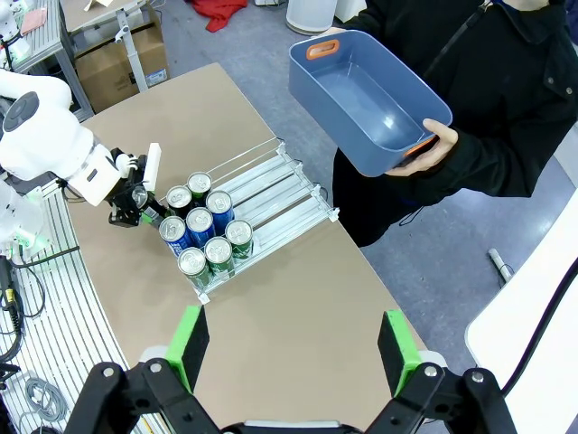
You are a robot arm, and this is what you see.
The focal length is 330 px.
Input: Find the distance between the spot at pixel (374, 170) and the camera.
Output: 20.9 in
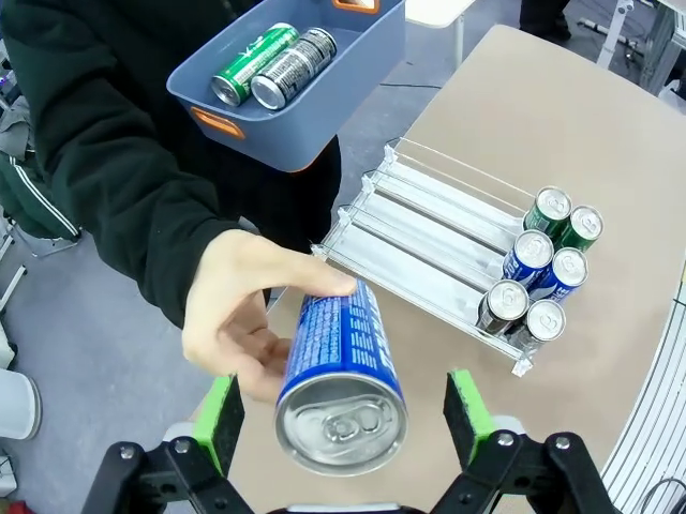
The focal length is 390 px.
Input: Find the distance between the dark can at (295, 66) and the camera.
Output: 16.1 in
